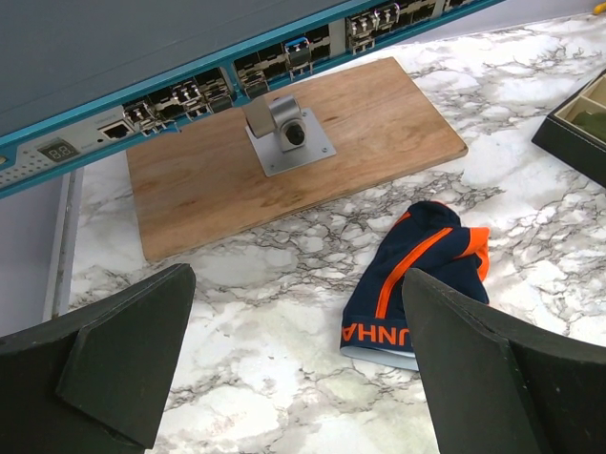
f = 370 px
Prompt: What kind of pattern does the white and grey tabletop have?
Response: Marbled

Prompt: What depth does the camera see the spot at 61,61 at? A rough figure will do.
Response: 22 cm

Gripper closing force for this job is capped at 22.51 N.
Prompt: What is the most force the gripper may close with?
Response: 22.51 N

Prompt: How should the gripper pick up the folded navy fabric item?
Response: Pinch a raised fold of the fabric gently and lift it straight up.

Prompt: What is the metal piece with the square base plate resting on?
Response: A wooden board

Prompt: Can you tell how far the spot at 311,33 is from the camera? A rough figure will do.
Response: 21 cm

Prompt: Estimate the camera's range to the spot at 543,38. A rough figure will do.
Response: 64 cm

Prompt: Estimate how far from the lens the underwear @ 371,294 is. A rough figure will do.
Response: 38 cm

